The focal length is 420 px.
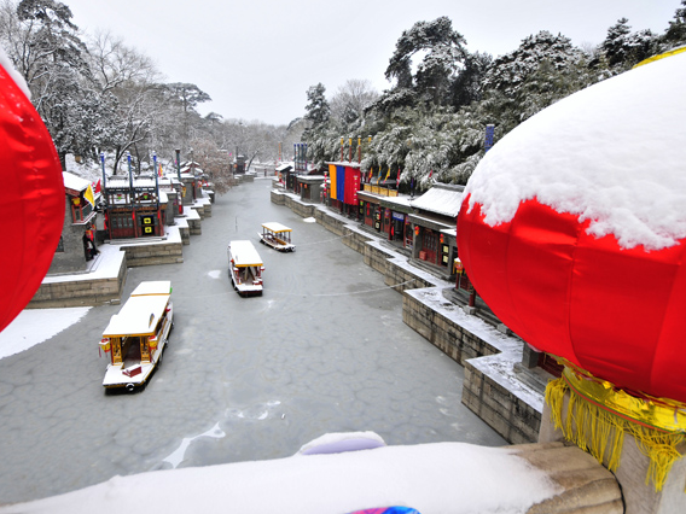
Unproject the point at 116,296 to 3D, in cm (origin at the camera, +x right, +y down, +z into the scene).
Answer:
(-735, 125, 1282)

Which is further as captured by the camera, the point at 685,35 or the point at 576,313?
the point at 685,35

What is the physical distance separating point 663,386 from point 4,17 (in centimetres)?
2587

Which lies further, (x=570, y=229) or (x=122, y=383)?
(x=122, y=383)

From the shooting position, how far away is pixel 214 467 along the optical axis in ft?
6.53

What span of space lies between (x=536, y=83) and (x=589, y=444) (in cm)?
1749

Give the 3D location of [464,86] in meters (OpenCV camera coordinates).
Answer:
(8.22, -11.92, 29.42)

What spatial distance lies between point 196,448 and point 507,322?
6.43 m

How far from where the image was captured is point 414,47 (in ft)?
93.9

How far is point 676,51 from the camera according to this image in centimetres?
231

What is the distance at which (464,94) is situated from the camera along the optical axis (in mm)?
29748

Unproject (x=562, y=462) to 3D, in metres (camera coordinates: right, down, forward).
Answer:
(1.16, 1.10, 2.44)

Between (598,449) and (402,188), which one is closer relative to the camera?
(598,449)

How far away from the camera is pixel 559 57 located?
20143 millimetres

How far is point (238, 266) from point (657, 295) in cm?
1268

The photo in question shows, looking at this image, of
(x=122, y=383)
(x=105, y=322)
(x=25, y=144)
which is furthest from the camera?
(x=105, y=322)

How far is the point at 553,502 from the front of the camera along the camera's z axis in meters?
2.23

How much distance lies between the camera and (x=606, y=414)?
2355 mm

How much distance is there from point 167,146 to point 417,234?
1422 inches

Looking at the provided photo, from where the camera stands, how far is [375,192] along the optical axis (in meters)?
21.1

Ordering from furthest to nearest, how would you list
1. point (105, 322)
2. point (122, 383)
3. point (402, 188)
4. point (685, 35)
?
point (402, 188)
point (685, 35)
point (105, 322)
point (122, 383)

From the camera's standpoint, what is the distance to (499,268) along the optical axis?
2.16 metres

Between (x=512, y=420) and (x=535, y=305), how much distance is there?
642 cm
